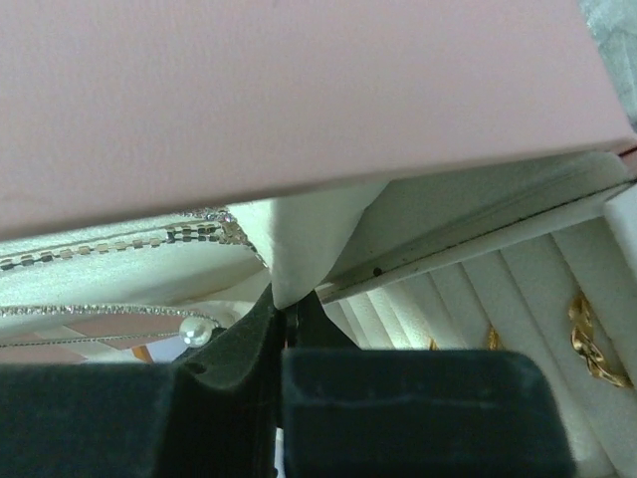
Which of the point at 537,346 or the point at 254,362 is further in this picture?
the point at 537,346

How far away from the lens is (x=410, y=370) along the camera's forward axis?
1.33 inches

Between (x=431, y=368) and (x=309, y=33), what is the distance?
0.152 feet

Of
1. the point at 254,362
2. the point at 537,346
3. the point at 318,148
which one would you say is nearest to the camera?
the point at 318,148

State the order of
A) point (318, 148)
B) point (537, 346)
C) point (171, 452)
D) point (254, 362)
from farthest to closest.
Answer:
point (537, 346) > point (254, 362) > point (318, 148) > point (171, 452)

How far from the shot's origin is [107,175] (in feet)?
0.162

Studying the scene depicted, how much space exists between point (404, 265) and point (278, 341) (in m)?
0.040

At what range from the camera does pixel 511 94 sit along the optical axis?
0.062m

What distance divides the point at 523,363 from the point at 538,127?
4.0 centimetres

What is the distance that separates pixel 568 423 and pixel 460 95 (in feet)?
0.270

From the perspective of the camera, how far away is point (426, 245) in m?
0.104

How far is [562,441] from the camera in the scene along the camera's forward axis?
0.031 metres

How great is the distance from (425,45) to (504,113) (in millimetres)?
15

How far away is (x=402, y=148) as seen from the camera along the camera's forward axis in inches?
2.23

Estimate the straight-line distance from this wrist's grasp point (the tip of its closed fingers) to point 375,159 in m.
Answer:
0.099

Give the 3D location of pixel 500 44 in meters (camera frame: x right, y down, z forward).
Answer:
(0.027, -0.029, 0.064)

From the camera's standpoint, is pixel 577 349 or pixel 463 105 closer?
pixel 463 105

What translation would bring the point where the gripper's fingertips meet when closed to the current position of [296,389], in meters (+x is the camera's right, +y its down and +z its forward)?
(0.007, -0.007, -0.117)

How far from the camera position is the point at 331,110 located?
0.186 ft

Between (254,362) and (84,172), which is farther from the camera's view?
(254,362)

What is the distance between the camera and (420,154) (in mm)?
57

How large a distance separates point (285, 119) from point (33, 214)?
31 mm

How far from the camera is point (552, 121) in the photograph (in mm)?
62

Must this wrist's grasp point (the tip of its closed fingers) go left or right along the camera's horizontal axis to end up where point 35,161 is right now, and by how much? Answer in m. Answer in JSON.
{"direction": "left", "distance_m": 0.024}

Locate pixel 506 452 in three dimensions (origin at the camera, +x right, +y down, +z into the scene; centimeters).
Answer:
(1.3, 1.5, 3.0)

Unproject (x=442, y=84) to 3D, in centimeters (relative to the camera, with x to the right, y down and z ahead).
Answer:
(1.7, -2.2, 6.0)
